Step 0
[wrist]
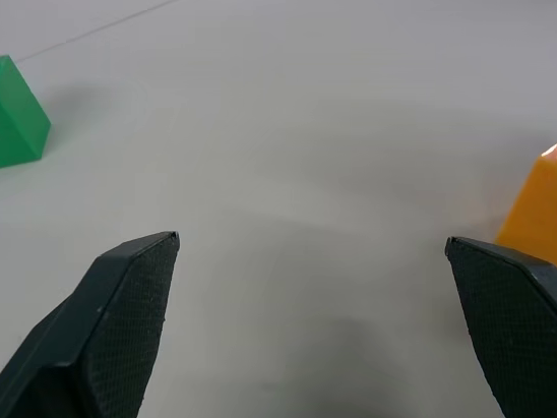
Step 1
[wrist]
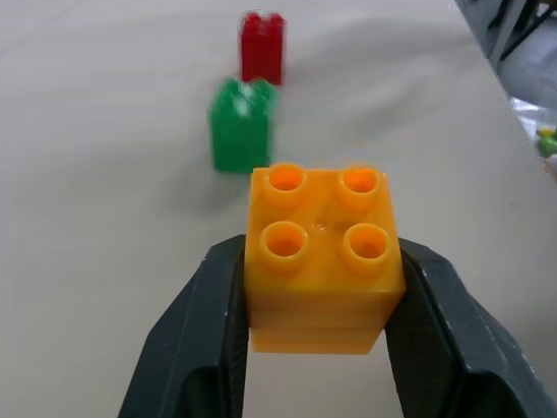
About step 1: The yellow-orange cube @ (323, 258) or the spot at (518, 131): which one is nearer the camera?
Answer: the yellow-orange cube @ (323, 258)
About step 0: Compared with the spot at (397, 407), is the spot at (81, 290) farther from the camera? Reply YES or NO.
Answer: NO
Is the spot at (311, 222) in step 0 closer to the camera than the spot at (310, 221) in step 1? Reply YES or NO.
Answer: NO
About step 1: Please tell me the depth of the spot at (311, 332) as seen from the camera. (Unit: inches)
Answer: 3.5 inches
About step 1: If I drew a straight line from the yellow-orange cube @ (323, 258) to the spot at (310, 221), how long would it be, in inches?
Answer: 0.4 inches
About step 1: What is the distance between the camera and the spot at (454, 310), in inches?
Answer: 2.6 inches
